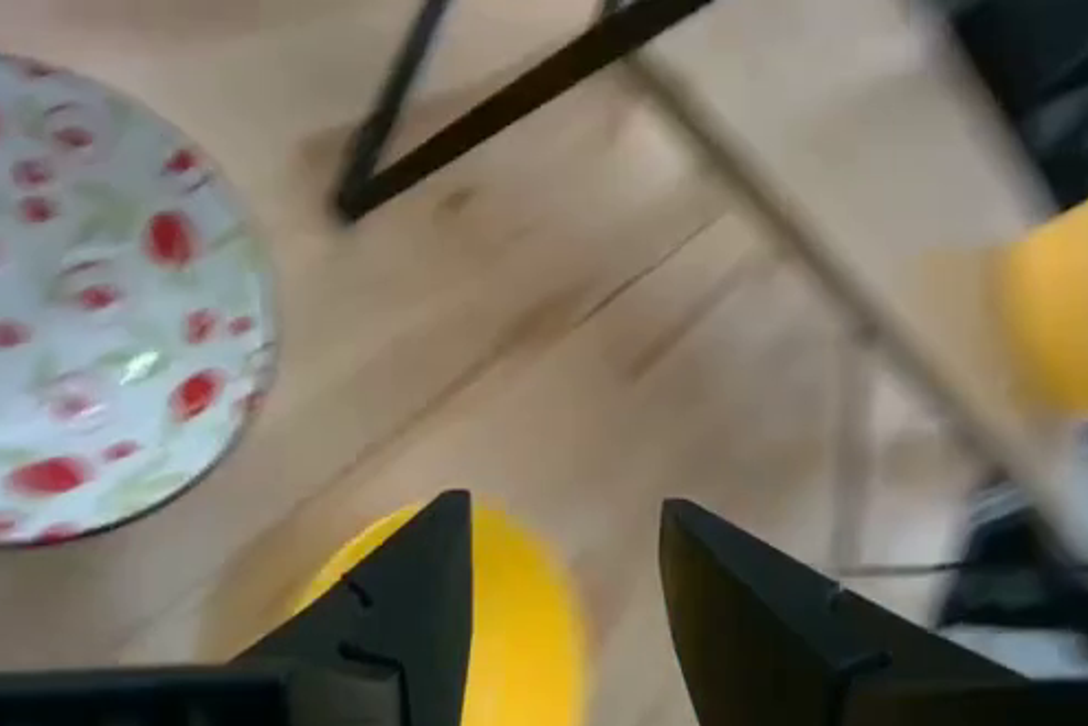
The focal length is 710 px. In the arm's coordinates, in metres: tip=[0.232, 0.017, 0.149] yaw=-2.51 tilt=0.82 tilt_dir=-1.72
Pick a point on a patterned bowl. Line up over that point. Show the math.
Patterned bowl: at (9, 320)
Going straight down, the gripper lands at: (262, 537)
Error right in the image ≈ -0.075 m
Error up in the image ≈ 0.060 m
Image right, in the arm's axes = (cos(yaw), sin(yaw)) = (cos(-2.51), sin(-2.51)) = (-0.807, -0.590)
Image up, in the arm's axes = (-sin(yaw), cos(yaw)) = (0.590, -0.807)
Move = error right × image right + error up × image up = -0.075 × (-0.807, -0.590) + 0.060 × (0.590, -0.807) = (0.096, -0.004) m
Target = tip + move = (0.232, 0.017) + (0.096, -0.004) = (0.328, 0.013) m
Distance to move = √(0.096² + (-0.004)²) = 0.096 m
Already lined up (within 0.02 m)? 0.096 ≥ 0.02, so no
